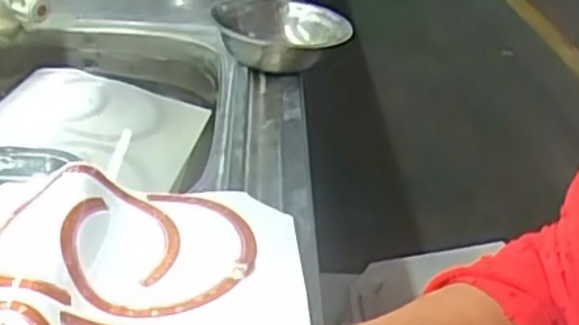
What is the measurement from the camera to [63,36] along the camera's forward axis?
3.290 ft

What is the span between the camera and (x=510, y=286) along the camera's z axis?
345 mm

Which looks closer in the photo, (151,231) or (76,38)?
(151,231)

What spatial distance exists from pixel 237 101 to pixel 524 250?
435 millimetres

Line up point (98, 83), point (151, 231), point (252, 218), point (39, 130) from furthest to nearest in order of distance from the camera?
point (98, 83), point (39, 130), point (252, 218), point (151, 231)

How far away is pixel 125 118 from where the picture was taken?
0.806m

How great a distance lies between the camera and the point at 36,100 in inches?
30.71

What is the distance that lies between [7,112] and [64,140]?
74mm

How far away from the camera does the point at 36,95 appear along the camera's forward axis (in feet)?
2.605

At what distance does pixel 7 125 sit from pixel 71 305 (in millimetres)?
398

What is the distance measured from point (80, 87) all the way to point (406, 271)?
62.7 centimetres

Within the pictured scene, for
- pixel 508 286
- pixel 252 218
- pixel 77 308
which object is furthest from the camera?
pixel 252 218

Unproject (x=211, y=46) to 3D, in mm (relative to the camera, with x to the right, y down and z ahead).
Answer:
(-102, -152, 962)

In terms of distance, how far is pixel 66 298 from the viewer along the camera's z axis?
17.92 inches

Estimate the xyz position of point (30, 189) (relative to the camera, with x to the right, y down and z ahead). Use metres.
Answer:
(-0.207, 0.021, 0.588)

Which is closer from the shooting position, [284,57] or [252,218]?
[252,218]

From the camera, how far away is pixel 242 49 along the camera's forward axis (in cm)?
83.3

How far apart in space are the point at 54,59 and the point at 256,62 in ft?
1.146

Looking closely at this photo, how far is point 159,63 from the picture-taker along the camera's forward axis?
3.257ft

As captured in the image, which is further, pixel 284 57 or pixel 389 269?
pixel 389 269

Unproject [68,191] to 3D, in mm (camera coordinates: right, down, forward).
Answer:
(-170, 23, 568)

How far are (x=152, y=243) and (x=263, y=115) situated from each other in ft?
0.749

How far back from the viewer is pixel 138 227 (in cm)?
55.9
